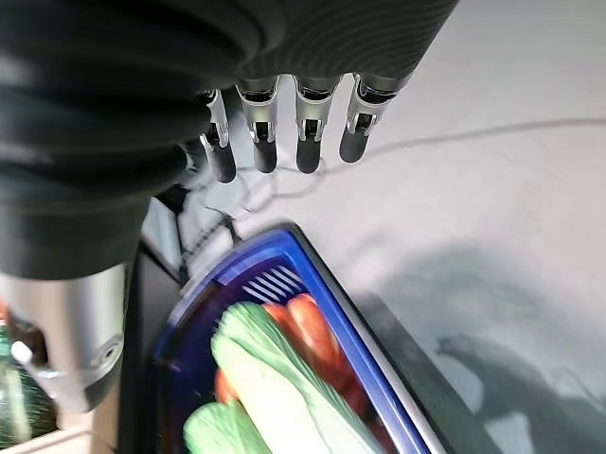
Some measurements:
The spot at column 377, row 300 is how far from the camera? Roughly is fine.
Approx. 0.70 m.
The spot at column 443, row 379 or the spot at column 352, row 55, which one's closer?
The spot at column 352, row 55.
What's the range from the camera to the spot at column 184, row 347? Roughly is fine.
Approx. 0.49 m.
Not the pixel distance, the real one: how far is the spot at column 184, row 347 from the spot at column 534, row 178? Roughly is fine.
Approx. 0.75 m.
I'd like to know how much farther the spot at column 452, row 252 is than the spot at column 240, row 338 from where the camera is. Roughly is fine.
Approx. 0.33 m.
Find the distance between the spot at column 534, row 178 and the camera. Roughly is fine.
Approx. 0.63 m.
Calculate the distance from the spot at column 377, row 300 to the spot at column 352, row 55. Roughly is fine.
Approx. 0.68 m.
